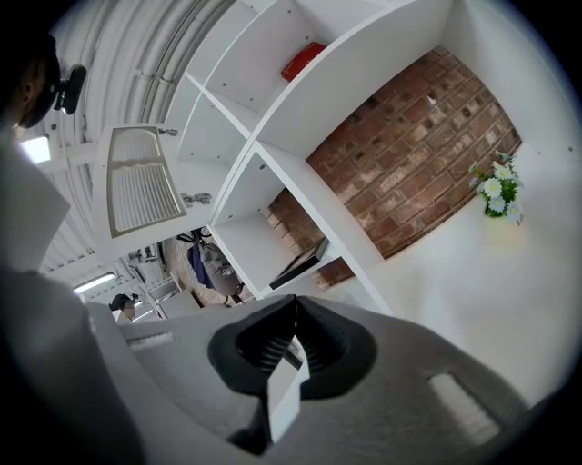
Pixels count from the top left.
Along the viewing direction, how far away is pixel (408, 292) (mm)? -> approximately 282 millimetres
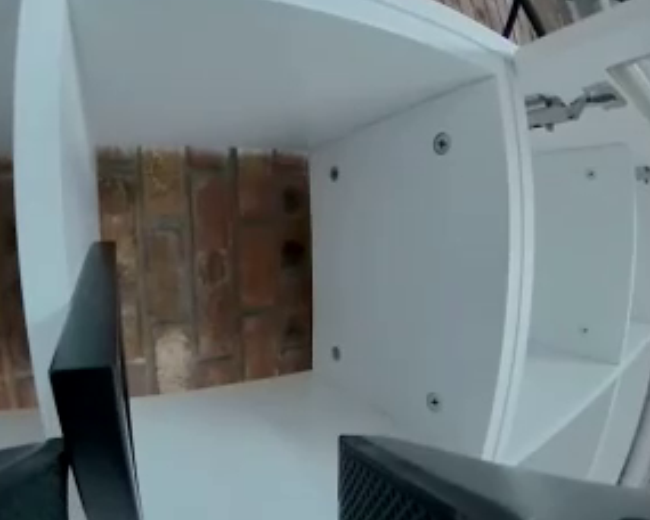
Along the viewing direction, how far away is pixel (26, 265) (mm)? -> approximately 80 millimetres
